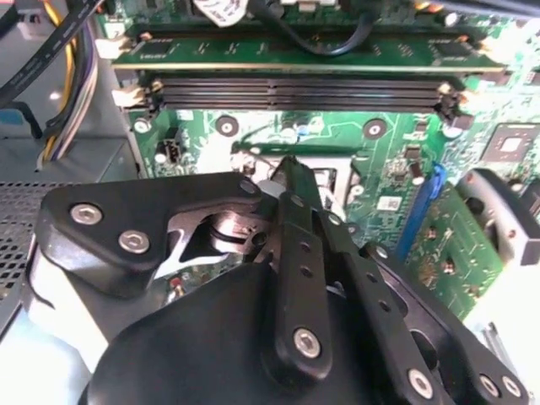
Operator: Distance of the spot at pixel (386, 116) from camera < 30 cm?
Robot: yes
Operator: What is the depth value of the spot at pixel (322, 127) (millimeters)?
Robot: roughly 173 mm
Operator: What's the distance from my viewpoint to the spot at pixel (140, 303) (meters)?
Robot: roughly 0.073 m
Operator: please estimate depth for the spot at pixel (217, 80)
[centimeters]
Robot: roughly 15.0 cm
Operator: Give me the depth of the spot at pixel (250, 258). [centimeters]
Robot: roughly 11.3 cm
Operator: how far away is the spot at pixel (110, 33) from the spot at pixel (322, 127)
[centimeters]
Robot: roughly 10.7 cm
